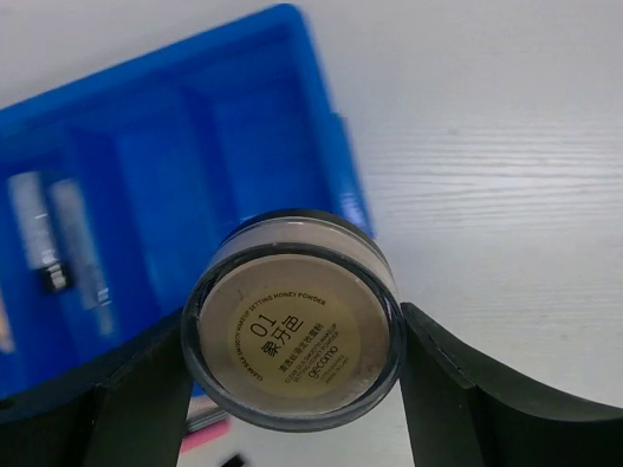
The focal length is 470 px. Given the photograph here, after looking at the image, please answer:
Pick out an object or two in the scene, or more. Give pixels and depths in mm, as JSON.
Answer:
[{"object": "small round compact", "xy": [293, 335], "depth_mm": 125}]

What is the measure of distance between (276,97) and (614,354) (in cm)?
28.8

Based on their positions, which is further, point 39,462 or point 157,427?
point 157,427

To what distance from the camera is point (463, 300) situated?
320 mm

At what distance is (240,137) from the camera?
0.342 m

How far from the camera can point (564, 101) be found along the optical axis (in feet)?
1.007

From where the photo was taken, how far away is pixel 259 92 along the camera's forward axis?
0.337 meters

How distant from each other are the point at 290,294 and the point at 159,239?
0.261 meters

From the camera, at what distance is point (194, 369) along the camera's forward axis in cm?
12.7

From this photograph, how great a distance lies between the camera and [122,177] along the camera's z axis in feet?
1.165

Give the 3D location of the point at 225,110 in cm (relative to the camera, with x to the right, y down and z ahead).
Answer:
(-6.3, -8.9, 34.3)

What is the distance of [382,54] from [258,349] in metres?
0.262

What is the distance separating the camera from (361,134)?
1.088ft

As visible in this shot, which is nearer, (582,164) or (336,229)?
(336,229)

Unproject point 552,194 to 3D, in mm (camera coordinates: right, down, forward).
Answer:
(160, -26, 309)

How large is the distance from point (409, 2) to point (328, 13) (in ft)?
0.186

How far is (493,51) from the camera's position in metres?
0.315

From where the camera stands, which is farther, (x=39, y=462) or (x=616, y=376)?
(x=616, y=376)
